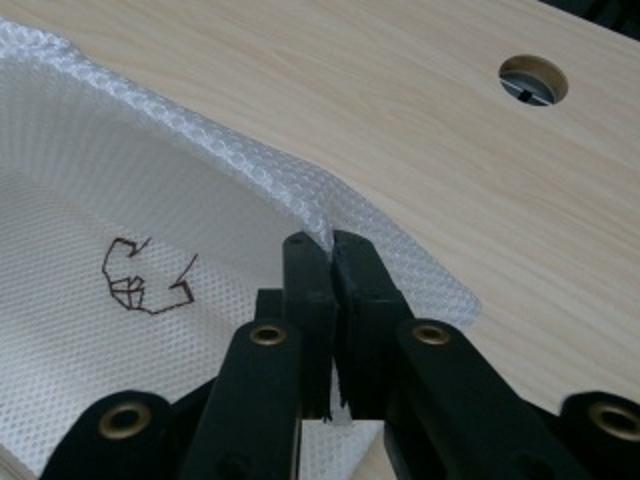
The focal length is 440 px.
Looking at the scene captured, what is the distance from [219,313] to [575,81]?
306mm

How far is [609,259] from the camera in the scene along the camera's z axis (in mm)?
275

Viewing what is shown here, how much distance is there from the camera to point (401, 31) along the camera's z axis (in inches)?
13.58

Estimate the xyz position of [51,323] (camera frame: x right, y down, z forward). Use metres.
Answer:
(-0.148, 0.046, 0.227)

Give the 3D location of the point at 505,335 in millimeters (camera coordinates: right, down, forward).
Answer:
(102, 53, 250)

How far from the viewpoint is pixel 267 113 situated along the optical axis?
0.303 m

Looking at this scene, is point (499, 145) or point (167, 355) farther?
point (499, 145)

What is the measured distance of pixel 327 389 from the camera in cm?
8.1

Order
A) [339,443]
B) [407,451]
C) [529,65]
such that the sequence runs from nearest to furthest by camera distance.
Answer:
1. [407,451]
2. [339,443]
3. [529,65]

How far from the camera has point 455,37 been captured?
34.6 cm

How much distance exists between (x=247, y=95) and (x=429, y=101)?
13.0 centimetres

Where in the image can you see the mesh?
[163,171]

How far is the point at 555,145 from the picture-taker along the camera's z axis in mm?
308

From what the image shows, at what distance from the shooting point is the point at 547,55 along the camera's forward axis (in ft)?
1.130

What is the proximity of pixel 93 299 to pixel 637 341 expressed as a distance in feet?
0.999

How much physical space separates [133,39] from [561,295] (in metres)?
0.345

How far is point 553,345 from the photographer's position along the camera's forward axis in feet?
0.822

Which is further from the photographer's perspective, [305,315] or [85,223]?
[85,223]
